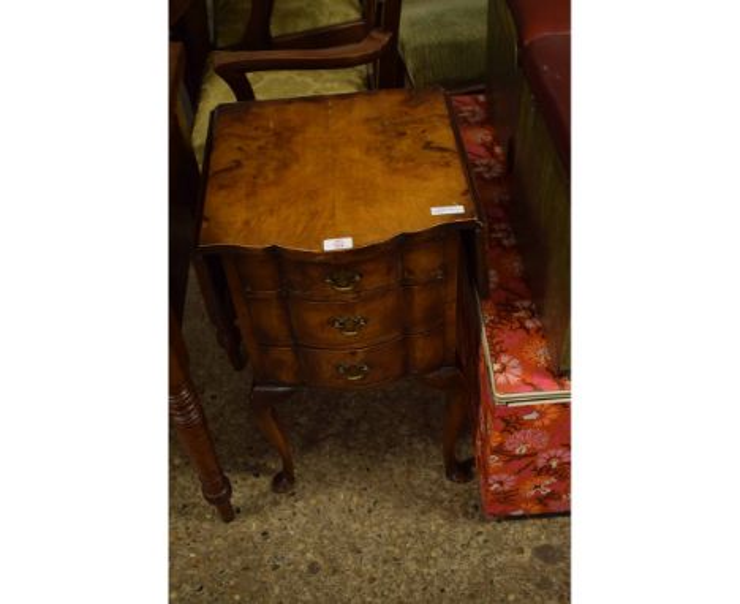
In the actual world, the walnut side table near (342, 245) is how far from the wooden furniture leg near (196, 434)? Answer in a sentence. Measured point to point, the walnut side table near (342, 245) and the wooden furniture leg near (196, 434) are 1.8 feet apart.
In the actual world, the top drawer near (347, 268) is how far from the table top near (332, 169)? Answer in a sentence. Measured point to point, the top drawer near (347, 268) and the table top near (332, 169) are 0.6 feet apart.
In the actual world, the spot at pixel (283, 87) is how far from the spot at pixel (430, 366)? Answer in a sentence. Measured point to point, the spot at pixel (283, 87) and the spot at pixel (430, 366) are 2.7 feet apart.
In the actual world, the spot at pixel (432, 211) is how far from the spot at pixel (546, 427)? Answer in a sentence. Measured point to point, the spot at pixel (432, 211) and the spot at pixel (546, 427) are 1.6 feet apart.
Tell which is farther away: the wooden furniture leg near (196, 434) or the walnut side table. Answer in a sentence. Of the wooden furniture leg near (196, 434) and the walnut side table, the one sitting further away is the wooden furniture leg.
